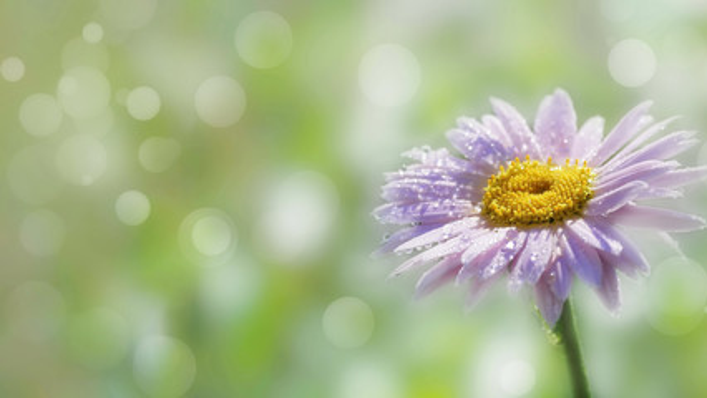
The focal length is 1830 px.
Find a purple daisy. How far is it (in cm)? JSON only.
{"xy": [536, 203], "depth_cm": 28.3}
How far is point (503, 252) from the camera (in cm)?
26.8
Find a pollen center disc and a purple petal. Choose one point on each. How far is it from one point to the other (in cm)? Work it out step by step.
Pollen center disc: pixel (536, 193), depth ≈ 28.7 cm
Purple petal: pixel (424, 211), depth ≈ 28.1 cm
Difference across the image ≈ 1.8 cm
Depth difference = 28.7 - 28.1 = 0.6 cm
Straight-line distance = √(difference across the image² + depth difference²) = √(1.8² + 0.6²) = 1.9 cm
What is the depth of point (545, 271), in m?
0.263
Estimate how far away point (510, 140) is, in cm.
29.7
